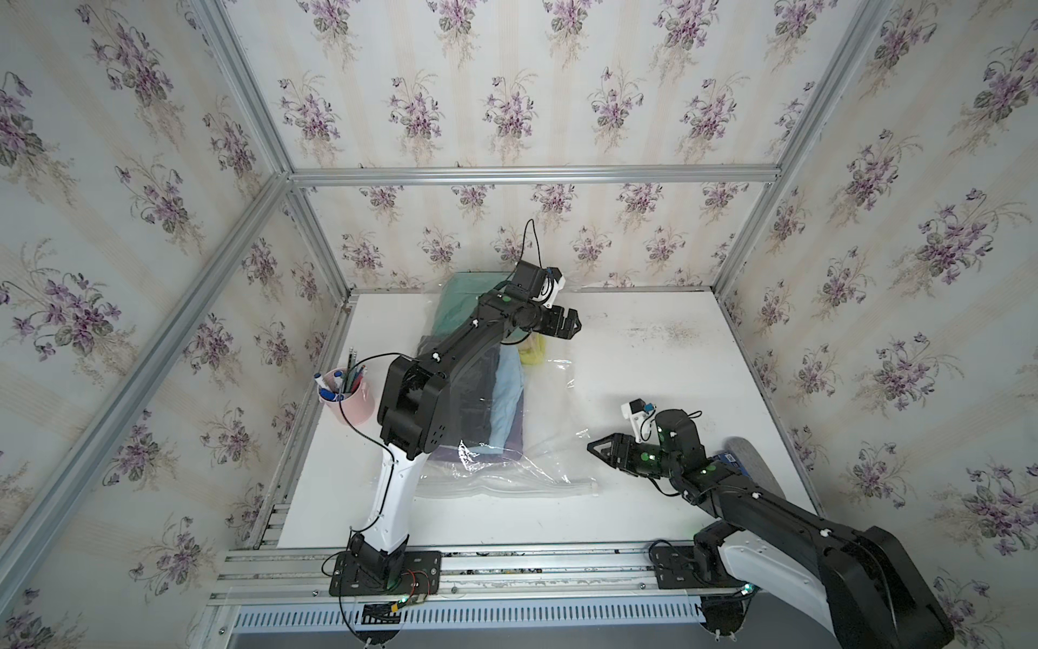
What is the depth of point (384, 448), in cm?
57.8
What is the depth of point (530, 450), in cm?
90.0
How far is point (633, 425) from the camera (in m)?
0.789
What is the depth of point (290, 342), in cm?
98.1
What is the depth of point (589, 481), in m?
0.802
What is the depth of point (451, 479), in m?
0.820
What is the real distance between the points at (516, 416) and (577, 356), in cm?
23.6
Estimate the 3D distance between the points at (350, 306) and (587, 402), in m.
0.762
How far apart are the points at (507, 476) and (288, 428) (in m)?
0.583
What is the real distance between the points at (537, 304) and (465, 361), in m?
0.255
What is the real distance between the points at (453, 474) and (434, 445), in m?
0.271
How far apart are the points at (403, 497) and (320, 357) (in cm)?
67.3
